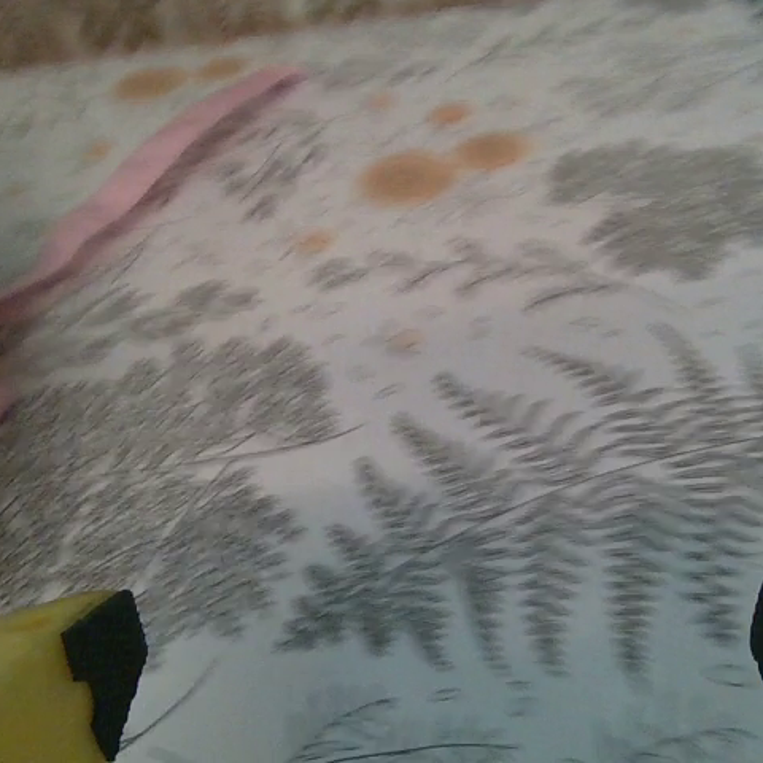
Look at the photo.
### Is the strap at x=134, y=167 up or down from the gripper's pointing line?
up

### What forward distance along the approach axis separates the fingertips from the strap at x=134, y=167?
21.3 centimeters

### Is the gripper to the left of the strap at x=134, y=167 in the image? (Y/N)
N

